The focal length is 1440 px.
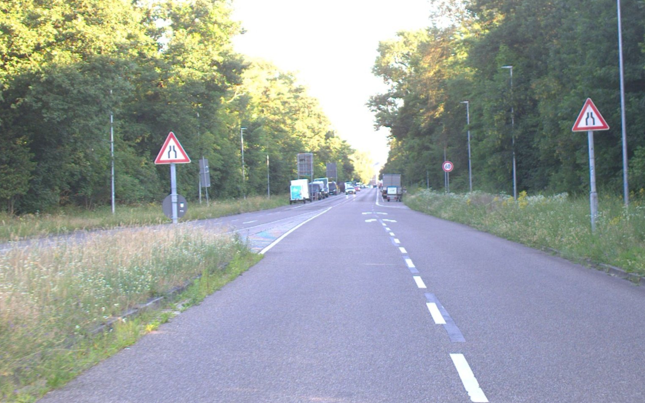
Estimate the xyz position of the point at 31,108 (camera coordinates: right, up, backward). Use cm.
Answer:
(-1550, 494, -7685)

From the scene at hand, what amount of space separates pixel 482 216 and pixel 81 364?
47.1m

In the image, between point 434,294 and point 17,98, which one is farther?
point 17,98

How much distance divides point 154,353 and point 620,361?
4288 mm

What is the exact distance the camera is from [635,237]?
27860 millimetres

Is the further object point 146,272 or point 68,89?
point 68,89

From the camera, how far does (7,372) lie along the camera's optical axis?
351 inches

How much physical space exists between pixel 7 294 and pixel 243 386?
247cm

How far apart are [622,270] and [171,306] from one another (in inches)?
431

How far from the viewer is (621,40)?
179ft

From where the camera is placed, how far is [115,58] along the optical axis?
7479 cm

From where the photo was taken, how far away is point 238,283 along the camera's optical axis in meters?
23.4

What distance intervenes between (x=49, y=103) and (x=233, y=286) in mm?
51759

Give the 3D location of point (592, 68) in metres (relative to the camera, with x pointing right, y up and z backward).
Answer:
(10.74, 5.24, -57.55)

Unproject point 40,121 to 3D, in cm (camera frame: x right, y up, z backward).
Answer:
(-1517, 427, -7768)

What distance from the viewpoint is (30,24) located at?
7076 centimetres

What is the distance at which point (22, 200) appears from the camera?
78.1m

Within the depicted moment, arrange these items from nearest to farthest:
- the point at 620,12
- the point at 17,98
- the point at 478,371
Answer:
the point at 478,371, the point at 620,12, the point at 17,98

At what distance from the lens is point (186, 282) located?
68.3 ft

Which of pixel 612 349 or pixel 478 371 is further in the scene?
pixel 612 349

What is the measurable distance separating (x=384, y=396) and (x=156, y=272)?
368 inches

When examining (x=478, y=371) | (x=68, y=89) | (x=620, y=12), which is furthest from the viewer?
(x=68, y=89)

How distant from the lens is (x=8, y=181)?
254 feet
